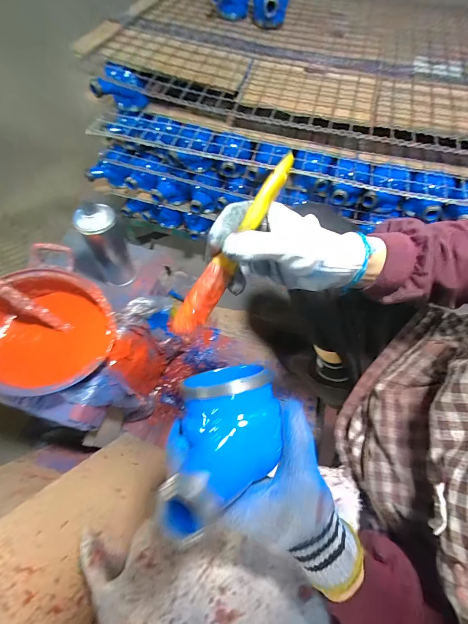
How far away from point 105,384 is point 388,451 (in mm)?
437

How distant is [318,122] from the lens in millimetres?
574

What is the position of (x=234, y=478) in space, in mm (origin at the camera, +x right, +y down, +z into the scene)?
(0, 118, 200)

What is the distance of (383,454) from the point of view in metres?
0.34

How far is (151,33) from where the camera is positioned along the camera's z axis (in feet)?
2.08

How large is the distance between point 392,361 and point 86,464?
567 millimetres

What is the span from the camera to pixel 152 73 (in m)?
0.56

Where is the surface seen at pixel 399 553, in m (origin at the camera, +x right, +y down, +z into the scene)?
(0.148, 0.215, 0.252)

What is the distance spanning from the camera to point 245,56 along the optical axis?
62.3 cm

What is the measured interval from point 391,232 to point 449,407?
0.18 metres

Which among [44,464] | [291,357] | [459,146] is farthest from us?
[291,357]

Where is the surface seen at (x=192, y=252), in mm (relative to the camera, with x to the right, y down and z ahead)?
(-147, -211, 995)

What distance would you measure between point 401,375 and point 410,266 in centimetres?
16.1

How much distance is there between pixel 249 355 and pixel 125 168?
23.15 inches

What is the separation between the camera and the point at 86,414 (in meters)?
0.47

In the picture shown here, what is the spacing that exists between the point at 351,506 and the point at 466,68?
937 mm

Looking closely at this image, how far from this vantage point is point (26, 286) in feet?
1.51

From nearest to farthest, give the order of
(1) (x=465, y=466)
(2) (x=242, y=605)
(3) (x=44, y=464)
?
(1) (x=465, y=466)
(2) (x=242, y=605)
(3) (x=44, y=464)

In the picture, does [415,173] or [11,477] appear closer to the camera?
[11,477]

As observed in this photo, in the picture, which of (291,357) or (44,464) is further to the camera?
(291,357)

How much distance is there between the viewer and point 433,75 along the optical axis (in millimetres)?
616

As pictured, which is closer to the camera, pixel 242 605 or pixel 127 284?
pixel 242 605

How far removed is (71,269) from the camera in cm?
47.7
